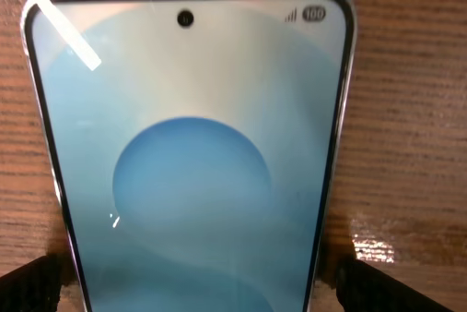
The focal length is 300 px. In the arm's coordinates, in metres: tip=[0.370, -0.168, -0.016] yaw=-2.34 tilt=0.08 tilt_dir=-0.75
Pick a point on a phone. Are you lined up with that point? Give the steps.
Phone: at (192, 88)
Going straight down, the gripper lands at: (200, 272)
Offset right in the picture ~ -0.002 m
Offset up in the picture ~ 0.058 m
Picture right, in the arm's axes = (cos(yaw), sin(yaw)) = (cos(-2.34), sin(-2.34)) = (-0.696, -0.718)
Picture up, in the arm's axes = (-sin(yaw), cos(yaw)) = (0.718, -0.696)
Move = offset right * picture right + offset up * picture up = -0.002 * (-0.696, -0.718) + 0.058 * (0.718, -0.696) = (0.043, -0.039) m
New position = tip + move = (0.370, -0.168) + (0.043, -0.039) = (0.413, -0.207) m
Distance to move = sqrt(0.043**2 + (-0.039)**2) = 0.058 m
Lined up (within 0.02 m)? 0.058 >= 0.02, so no
